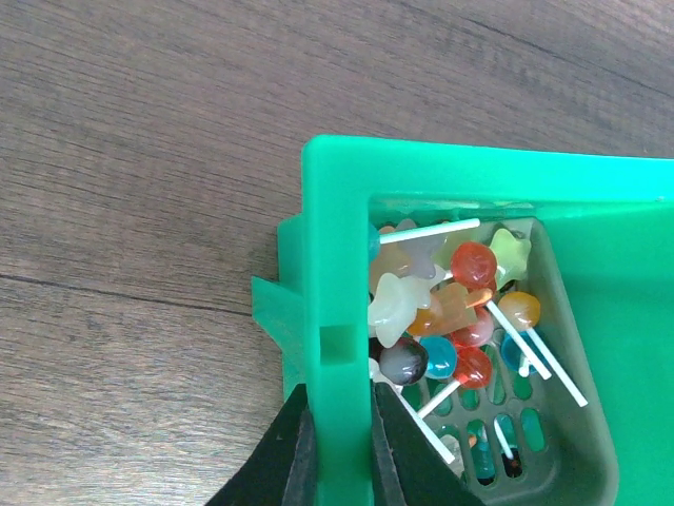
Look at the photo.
<question>Looking at this photo, is the spot at (42,64) or the green box @ (337,211) farther from where the picture was taken?</question>
<answer>the spot at (42,64)</answer>
<question>Looking at this photo, is the spot at (561,138) or the green scoop @ (562,401) farther from where the picture was taken?</question>
<answer>the spot at (561,138)</answer>
<question>Looking at this photo, is the spot at (648,93) or the spot at (598,479) farther from where the picture was taken?</question>
<answer>the spot at (648,93)</answer>
<question>Looking at this photo, is the spot at (495,85) or the spot at (592,303) farther from where the picture was taken?</question>
<answer>the spot at (495,85)</answer>
<question>How far does the camera sit from the spot at (21,381)?</question>
<answer>about 12.0 cm</answer>
<question>What's the distance between the green scoop @ (562,401) and the green box @ (337,211)?</question>
<answer>about 12.4 cm</answer>
